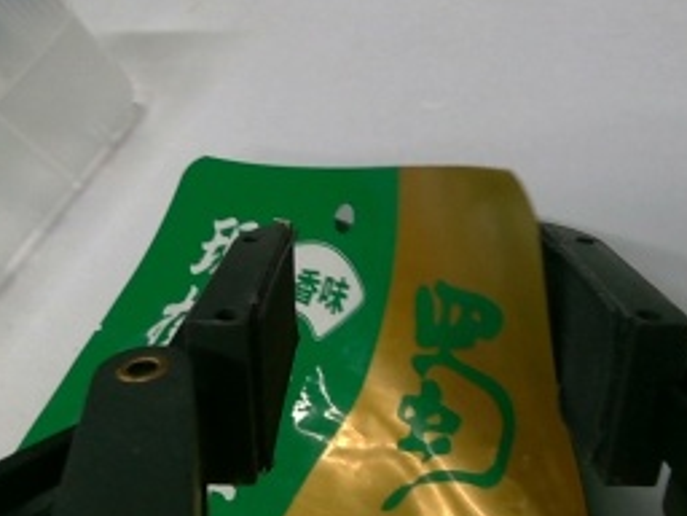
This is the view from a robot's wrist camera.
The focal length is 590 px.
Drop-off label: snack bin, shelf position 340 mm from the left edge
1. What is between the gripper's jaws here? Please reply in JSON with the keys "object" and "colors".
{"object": "shiny packet", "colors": ["green", "gold"]}
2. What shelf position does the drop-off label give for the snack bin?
The label gives a position of 340 mm from the left edge.
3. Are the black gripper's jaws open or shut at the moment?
The jaws are open, with a wide gap between them.
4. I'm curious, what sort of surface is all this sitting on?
Everything is on a plain white surface.
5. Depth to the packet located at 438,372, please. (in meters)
The distance from the camera to the packet located at 438,372 comes out to 0.12 meters.
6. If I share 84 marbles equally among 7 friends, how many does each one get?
12 marbles each
